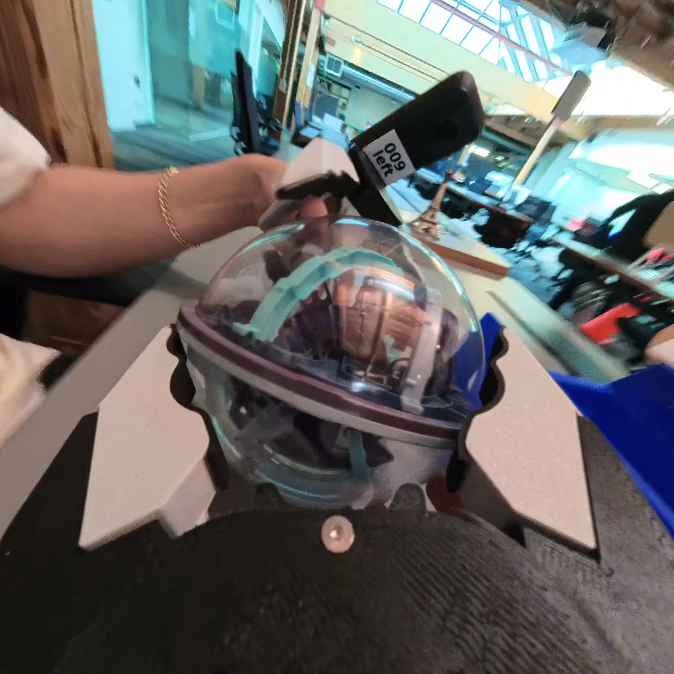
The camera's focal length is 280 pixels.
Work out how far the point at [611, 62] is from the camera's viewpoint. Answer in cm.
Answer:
421.3
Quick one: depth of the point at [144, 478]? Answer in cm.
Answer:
6.2
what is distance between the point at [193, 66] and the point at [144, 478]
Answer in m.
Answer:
6.098
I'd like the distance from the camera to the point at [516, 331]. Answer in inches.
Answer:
20.1
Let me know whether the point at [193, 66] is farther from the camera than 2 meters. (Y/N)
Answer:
Y
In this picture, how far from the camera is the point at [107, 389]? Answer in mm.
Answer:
193
